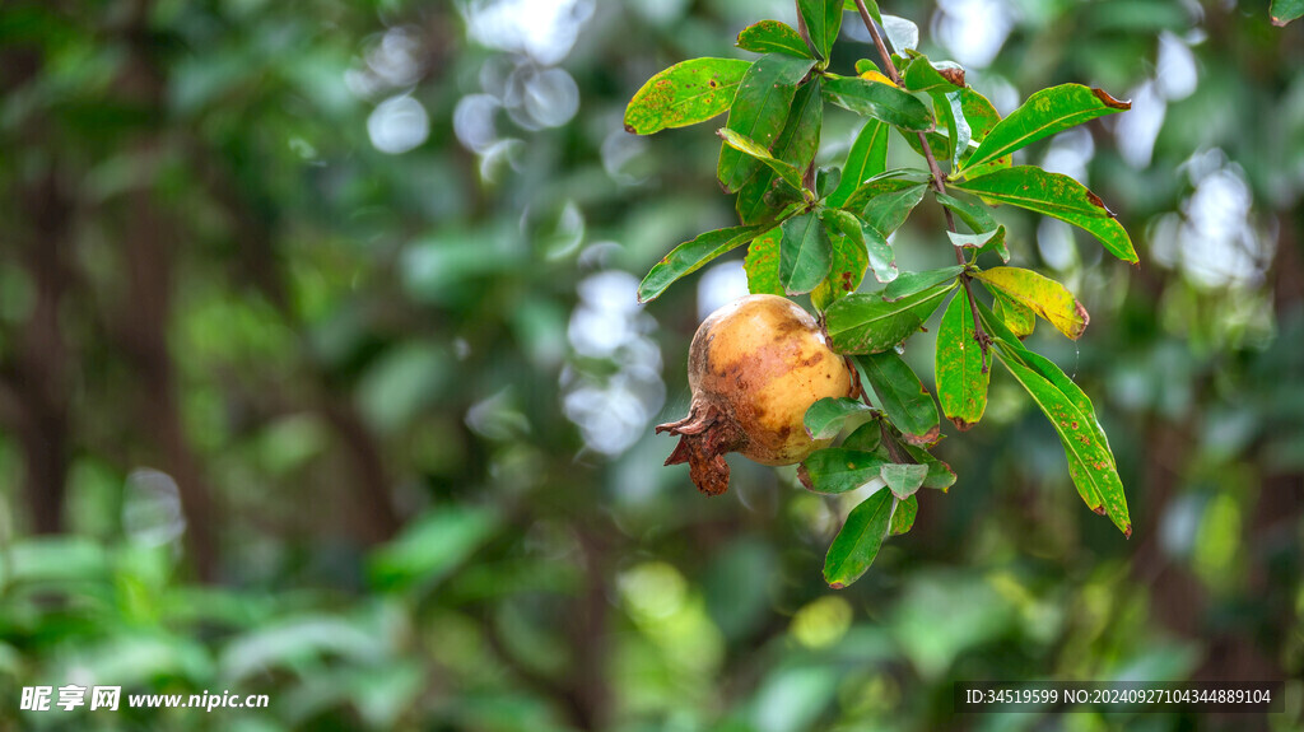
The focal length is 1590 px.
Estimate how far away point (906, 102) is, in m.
0.522
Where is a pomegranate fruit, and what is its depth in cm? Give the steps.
Position in the image: (755, 388)
Edges: (695, 483), (805, 311)
Apparent size = sqrt((805 - 695)**2 + (483 - 311)**2) = 204 px
Physical size ~ 6.8 cm
Distance from the camera = focal length * physical size / apparent size = 1590 * 6.8 / 204 = 53.0 cm
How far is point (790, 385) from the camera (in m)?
0.524
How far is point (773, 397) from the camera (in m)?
0.524
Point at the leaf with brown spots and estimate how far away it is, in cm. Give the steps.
Position in the image: (1075, 427)
Edges: (981, 303), (1130, 536)
Apparent size = sqrt((1130 - 981)**2 + (536 - 303)**2) = 277 px
Physical size ~ 9.1 cm
Distance from the camera = focal length * physical size / apparent size = 1590 * 9.1 / 277 = 52.2 cm
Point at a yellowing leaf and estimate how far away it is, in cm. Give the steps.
Position in the image: (1039, 297)
Edges: (986, 270), (1086, 323)
Apparent size = sqrt((1086 - 986)**2 + (323 - 270)**2) = 113 px
Physical size ~ 3.8 cm
Distance from the camera = focal length * physical size / apparent size = 1590 * 3.8 / 113 = 53.5 cm
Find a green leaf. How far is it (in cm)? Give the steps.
Position in the image: (1053, 203)
Edges: (954, 182), (1131, 239)
Apparent size = sqrt((1131 - 954)**2 + (239 - 182)**2) = 186 px
Physical size ~ 6.2 cm
Distance from the camera = focal length * physical size / apparent size = 1590 * 6.2 / 186 = 53.0 cm
